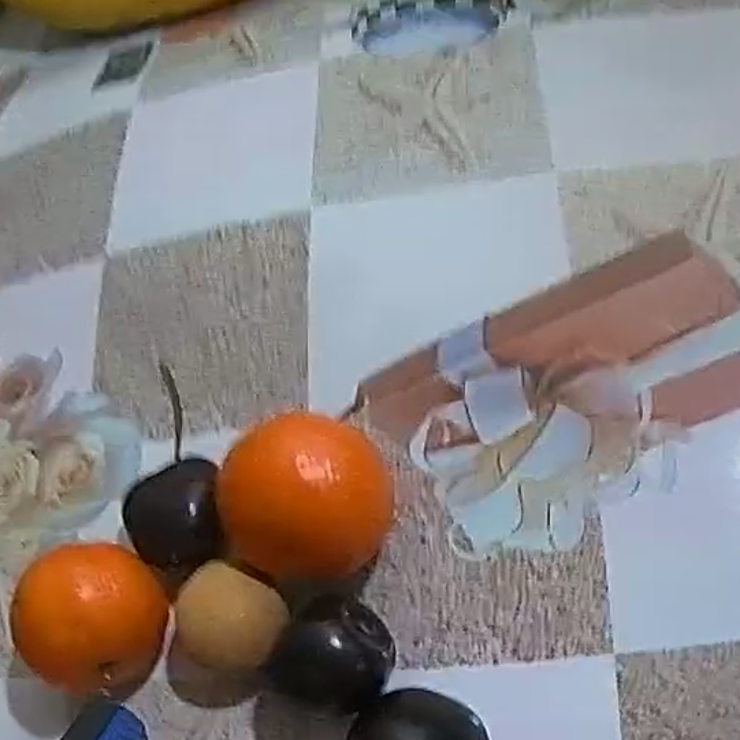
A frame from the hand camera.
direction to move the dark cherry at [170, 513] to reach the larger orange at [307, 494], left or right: right
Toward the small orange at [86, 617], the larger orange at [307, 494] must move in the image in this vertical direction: down.
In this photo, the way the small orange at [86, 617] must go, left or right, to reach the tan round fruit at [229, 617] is right.
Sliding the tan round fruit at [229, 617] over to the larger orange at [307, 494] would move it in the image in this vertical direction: up.
